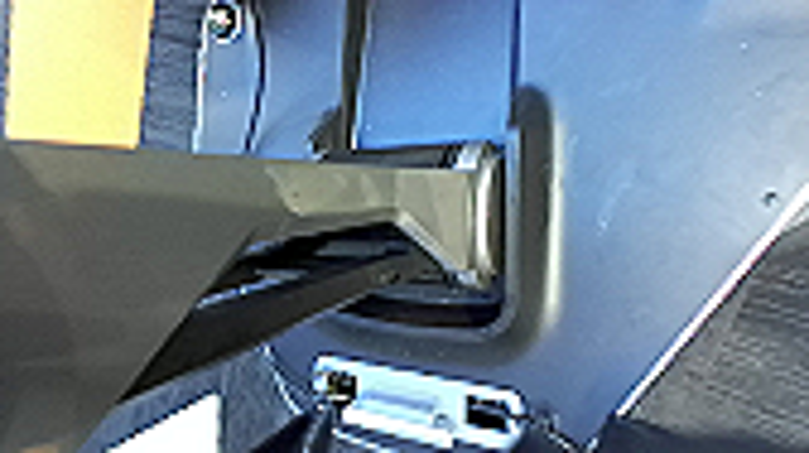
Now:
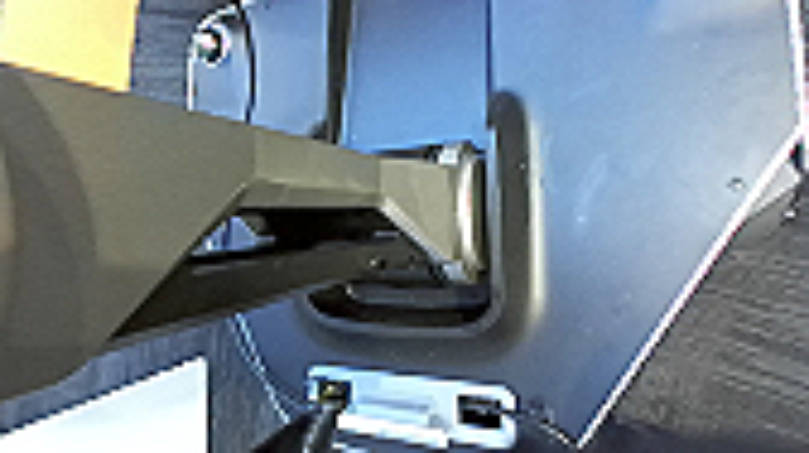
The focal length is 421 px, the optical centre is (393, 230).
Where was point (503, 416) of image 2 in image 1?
[509, 421]
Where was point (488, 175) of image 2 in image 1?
[508, 179]
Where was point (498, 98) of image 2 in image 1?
[522, 95]
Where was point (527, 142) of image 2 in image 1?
[551, 141]
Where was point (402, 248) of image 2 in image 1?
[416, 260]
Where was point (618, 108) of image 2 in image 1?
[650, 111]
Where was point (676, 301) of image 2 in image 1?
[700, 314]
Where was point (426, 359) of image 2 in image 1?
[435, 358]
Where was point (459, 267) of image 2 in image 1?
[474, 275]
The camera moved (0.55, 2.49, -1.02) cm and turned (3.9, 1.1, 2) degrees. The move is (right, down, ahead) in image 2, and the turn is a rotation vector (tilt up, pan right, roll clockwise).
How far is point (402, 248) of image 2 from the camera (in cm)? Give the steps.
Same point in image 1: (416, 260)
Lens distortion: small
Without the rotation = (416, 260) rotated by (-3.9, -1.1, -2) degrees = (410, 288)
Shift in y = 288 - 248 = 40 px
Pixels from centre = 288 - 230 = 58 px
Depth = (focal length * move down - pixels from centre * move ahead) / shift = (421 * 2.49 - 58 * (-1.02)) / 40 = (1048.29 - (-59.16)) / 40 = 1107.45 / 40 = 27.7 cm
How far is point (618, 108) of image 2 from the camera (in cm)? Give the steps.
Same point in image 1: (650, 111)
Lens distortion: small
Without the rotation = (650, 111) rotated by (-3.9, -1.1, -2) degrees = (631, 134)
Shift in y = 134 - 108 = 26 px
Pixels from centre = 134 - 230 = -96 px
Depth = (focal length * move down - pixels from centre * move ahead) / shift = (421 * 2.49 - (-96) * (-1.02)) / 26 = (1048.29 - 97.92) / 26 = 950.37 / 26 = 36.6 cm
